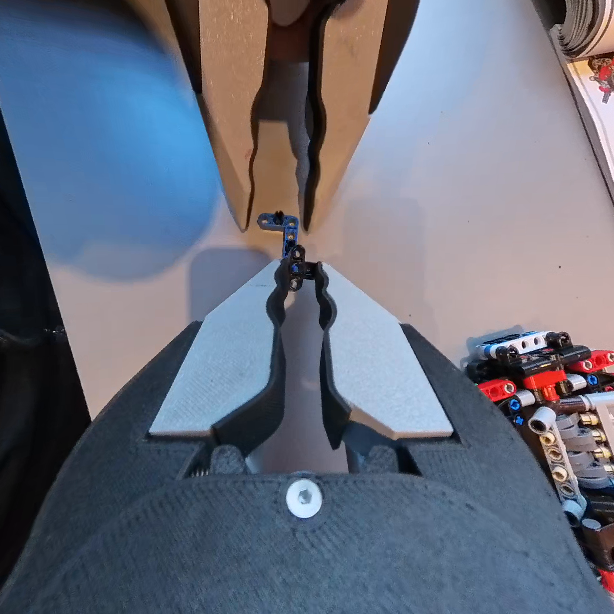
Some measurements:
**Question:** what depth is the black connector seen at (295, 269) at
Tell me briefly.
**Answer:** In camera coordinates, the black connector seen at (295, 269) has a depth of 14.7 cm.

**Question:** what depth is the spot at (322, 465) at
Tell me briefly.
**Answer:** In camera coordinates, the spot at (322, 465) has a depth of 16.6 cm.

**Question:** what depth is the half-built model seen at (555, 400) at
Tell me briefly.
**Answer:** In camera coordinates, the half-built model seen at (555, 400) has a depth of 15.7 cm.

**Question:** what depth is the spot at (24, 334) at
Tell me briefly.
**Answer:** In camera coordinates, the spot at (24, 334) has a depth of 19.0 cm.

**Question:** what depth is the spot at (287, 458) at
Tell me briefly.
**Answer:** In camera coordinates, the spot at (287, 458) has a depth of 16.4 cm.

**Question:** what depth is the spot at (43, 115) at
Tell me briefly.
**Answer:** In camera coordinates, the spot at (43, 115) has a depth of 16.7 cm.

